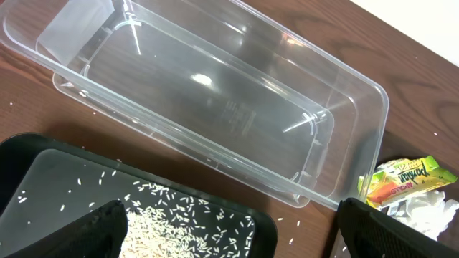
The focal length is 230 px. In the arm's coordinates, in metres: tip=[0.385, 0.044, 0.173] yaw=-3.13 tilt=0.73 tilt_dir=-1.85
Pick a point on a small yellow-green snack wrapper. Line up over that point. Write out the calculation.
Small yellow-green snack wrapper: pixel (405, 178)
Where the gripper would land: (190, 195)
Gap right in the image ≈ 0.292 m
Gap up in the image ≈ 0.025 m
Image right, in the arm's axes = (cos(yaw), sin(yaw)) = (cos(-3.13), sin(-3.13)) = (-1.000, -0.012)
Image up, in the arm's axes = (-sin(yaw), cos(yaw)) = (0.012, -1.000)
Move = gap right * image right + gap up * image up = 0.292 * (-1.000, -0.012) + 0.025 * (0.012, -1.000) = (-0.292, -0.029) m
Target = tip + move = (0.385, 0.044) + (-0.292, -0.029) = (0.093, 0.015) m
Length of the move = sqrt((-0.292)^2 + (-0.029)^2) = 0.293 m
Already lined up (within 0.02 m)? 0.293 >= 0.02, so no
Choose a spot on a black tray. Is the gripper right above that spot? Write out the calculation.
Black tray: pixel (21, 147)
Where the gripper would land: (190, 195)
Gap right in the image ≈ -0.163 m
Gap up in the image ≈ 0.043 m
Image right, in the arm's axes = (cos(yaw), sin(yaw)) = (cos(-3.13), sin(-3.13)) = (-1.000, -0.012)
Image up, in the arm's axes = (-sin(yaw), cos(yaw)) = (0.012, -1.000)
Move = gap right * image right + gap up * image up = -0.163 * (-1.000, -0.012) + 0.043 * (0.012, -1.000) = (0.164, -0.041) m
Target = tip + move = (0.385, 0.044) + (0.164, -0.041) = (0.549, 0.003) m
Length of the move = sqrt(0.164^2 + (-0.041)^2) = 0.169 m
Lined up (within 0.02 m)? 0.169 >= 0.02, so no
